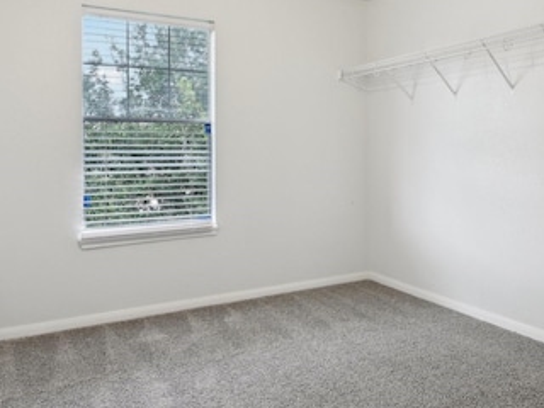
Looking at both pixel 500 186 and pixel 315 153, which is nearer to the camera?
pixel 500 186

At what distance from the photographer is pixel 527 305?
3219mm

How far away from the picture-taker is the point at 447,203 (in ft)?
12.5

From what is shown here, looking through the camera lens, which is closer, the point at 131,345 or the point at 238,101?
the point at 131,345

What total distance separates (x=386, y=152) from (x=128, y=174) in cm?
210

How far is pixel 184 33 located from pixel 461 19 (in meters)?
2.06

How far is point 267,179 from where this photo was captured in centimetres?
430

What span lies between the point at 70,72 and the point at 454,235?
9.59ft

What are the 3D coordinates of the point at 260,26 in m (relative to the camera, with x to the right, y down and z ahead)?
(-0.08, -1.44, 4.15)

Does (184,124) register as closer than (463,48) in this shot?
No

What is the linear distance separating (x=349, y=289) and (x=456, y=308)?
0.96m

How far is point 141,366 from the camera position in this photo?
312 centimetres

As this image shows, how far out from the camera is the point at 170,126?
12.9 feet

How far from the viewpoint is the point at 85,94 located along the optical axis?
370 cm

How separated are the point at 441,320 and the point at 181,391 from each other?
1.83 metres

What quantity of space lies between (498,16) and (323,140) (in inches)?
70.1

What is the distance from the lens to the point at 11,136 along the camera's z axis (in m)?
3.51

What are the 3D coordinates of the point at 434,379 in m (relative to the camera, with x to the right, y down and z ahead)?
(0.86, 0.91, 2.73)

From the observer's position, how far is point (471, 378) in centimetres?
272

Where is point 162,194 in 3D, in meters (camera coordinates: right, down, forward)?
(-0.79, -0.08, 3.98)

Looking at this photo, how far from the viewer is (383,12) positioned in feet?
14.3
